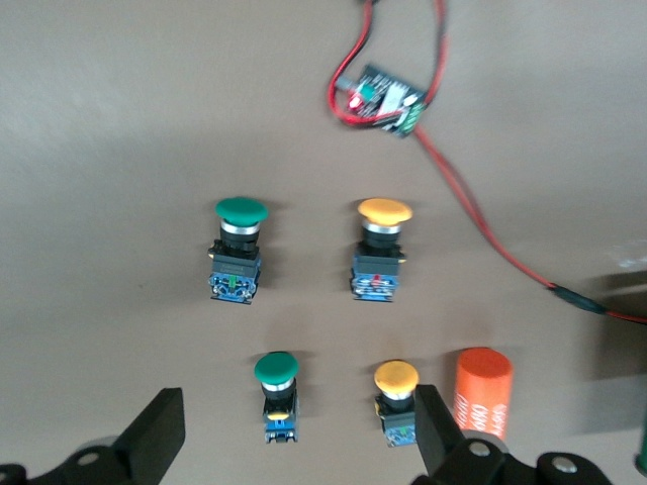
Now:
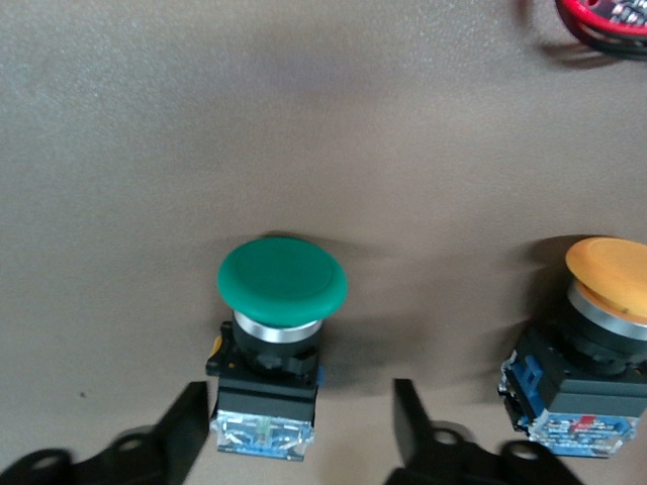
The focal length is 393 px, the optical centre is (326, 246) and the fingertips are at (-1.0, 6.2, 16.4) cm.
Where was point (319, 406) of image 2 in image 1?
[261, 293]
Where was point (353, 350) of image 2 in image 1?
[276, 263]
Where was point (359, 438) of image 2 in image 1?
[283, 314]
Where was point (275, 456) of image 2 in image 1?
[238, 301]
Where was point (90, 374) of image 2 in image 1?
[145, 273]
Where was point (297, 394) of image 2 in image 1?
[248, 264]
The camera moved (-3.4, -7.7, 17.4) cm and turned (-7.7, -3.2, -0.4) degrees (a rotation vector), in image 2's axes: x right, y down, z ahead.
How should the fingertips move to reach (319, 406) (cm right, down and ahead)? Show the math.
Match in image 1: (261, 293)
Lens distortion: small
With the camera's turn undone = (261, 293) rotated by (7.7, 3.2, 0.4) degrees = (284, 239)
Disparity in y = 239 - 406 = -167 px
Pixels from centre = 239 - 246 = -7 px
Depth = (focal length × move down - pixels from centre × move ahead) / disparity = (393 × (-7.7) - (-7) × 17.4) / (-167) = (-3026.1 - (-121.8)) / (-167) = -2904.3 / (-167) = 17.4 cm
Right of the camera = (x - centre x) × depth / focal length = (319 - 326) × 17.4 / 393 = -0.3 cm
Down from the camera = (y - centre y) × depth / focal length = (406 - 246) × 17.4 / 393 = 7.1 cm
From the fingertips = (right, down, depth) - fingertips = (-0.3, 7.1, 17.4) - (-1.0, 6.2, 16.4) = (0.7, 0.9, 1.0) cm
Would closing now pinch that exact spot? maybe
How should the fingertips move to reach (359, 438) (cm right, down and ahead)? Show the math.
Match in image 1: (283, 314)
Lens distortion: small
With the camera's turn undone = (283, 314) rotated by (7.7, 3.2, 0.4) degrees = (305, 260)
Disparity in y = 260 - 438 = -178 px
Pixels from centre = 260 - 246 = 14 px
Depth = (focal length × move down - pixels from centre × move ahead) / disparity = (393 × (-7.7) - 14 × 17.4) / (-178) = (-3026.1 - 243.6) / (-178) = -3269.7 / (-178) = 18.4 cm
Right of the camera = (x - centre x) × depth / focal length = (359 - 326) × 18.4 / 393 = 1.5 cm
Down from the camera = (y - centre y) × depth / focal length = (438 - 246) × 18.4 / 393 = 9.0 cm
From the fingertips = (right, down, depth) - fingertips = (1.5, 9.0, 18.4) - (-1.0, 6.2, 16.4) = (2.5, 2.8, 2.0) cm
Would closing now pinch that exact spot? no
